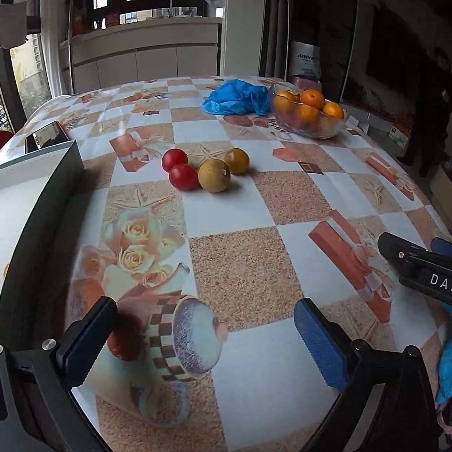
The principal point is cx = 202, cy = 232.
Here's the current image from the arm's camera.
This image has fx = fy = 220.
Measured from the camera, what are the coordinates of the dark phone along x right, y down, z forward? Please use mm. Answer: (-257, -168, 254)
